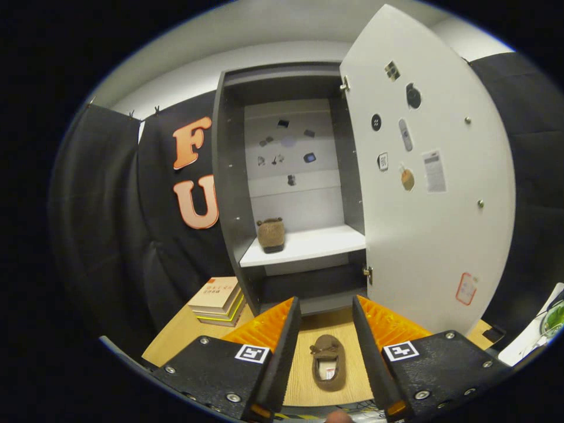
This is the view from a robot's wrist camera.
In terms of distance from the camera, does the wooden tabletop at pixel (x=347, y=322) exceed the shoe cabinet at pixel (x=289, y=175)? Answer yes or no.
No.

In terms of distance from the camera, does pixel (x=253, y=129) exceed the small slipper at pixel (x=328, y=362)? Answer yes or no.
Yes.

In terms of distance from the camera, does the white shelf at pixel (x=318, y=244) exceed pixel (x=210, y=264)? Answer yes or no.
No.

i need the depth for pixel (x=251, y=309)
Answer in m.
0.460 m.

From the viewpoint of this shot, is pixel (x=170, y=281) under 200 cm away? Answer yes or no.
Yes.

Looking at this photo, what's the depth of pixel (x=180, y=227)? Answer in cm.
91.9 cm.

